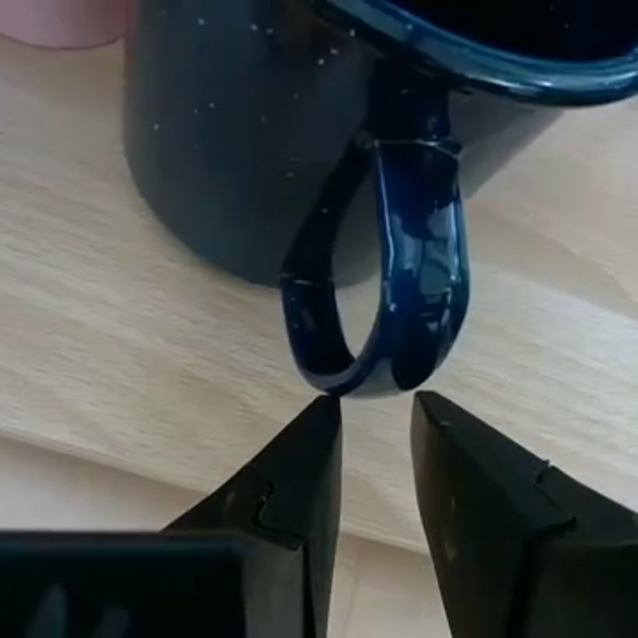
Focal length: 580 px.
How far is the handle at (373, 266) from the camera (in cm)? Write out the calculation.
True size ≈ 4.8 cm
Opposite edges: (373, 71), (373, 394)
Apparent size = 394 − 71 = 323 px
Depth = focal length × true size / apparent size = 580 × 4.8 / 323 = 8.6 cm
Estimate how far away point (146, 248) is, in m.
0.147
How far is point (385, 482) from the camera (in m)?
0.142
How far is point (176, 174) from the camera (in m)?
0.126
